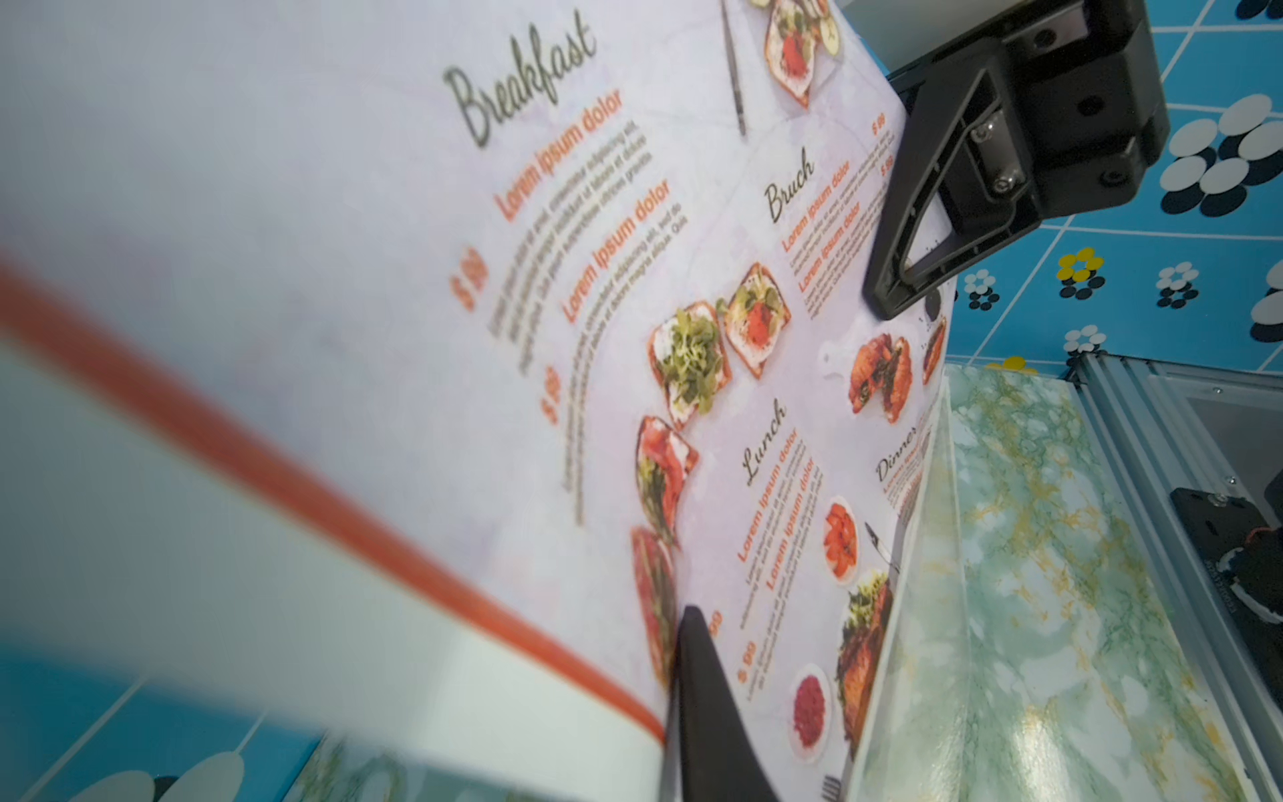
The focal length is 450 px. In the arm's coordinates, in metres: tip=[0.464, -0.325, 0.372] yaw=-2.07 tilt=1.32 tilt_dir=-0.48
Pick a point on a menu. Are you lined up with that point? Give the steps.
Menu: at (483, 240)
Spot straight below the gripper: (663, 630)
Error right in the image ≈ -0.021 m
Error up in the image ≈ 0.024 m
Image right, in the arm's axes = (cos(yaw), sin(yaw)) = (cos(-2.07), sin(-2.07)) = (-0.479, -0.878)
Image up, in the arm's axes = (-sin(yaw), cos(yaw)) = (0.878, -0.479)
Move = error right × image right + error up × image up = -0.021 × (-0.479, -0.878) + 0.024 × (0.878, -0.479) = (0.031, 0.007) m
Goal = tip + move = (0.464, -0.325) + (0.031, 0.007) = (0.495, -0.318) m
Distance to move = √(0.031² + 0.007²) = 0.032 m
Lined up (within 0.02 m)? 0.032 ≥ 0.02, so no
